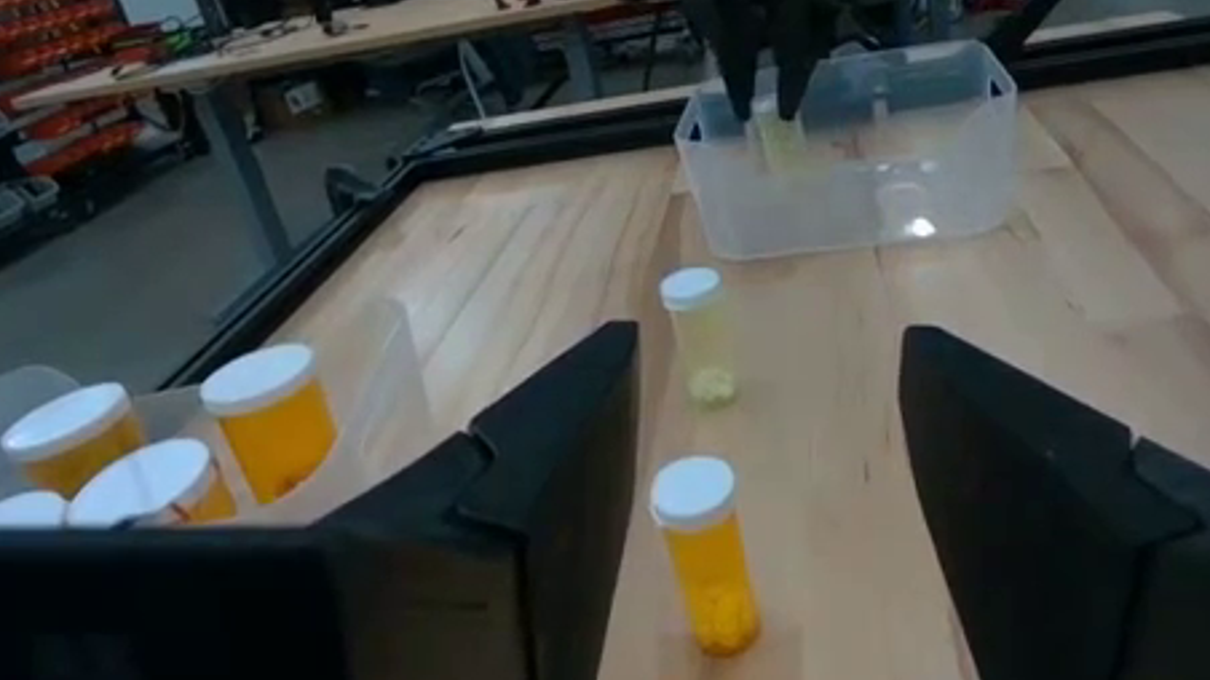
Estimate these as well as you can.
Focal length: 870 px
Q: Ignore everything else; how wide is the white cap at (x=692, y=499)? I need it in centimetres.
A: 2.5 centimetres.
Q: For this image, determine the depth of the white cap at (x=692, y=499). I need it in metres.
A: 0.260 metres.
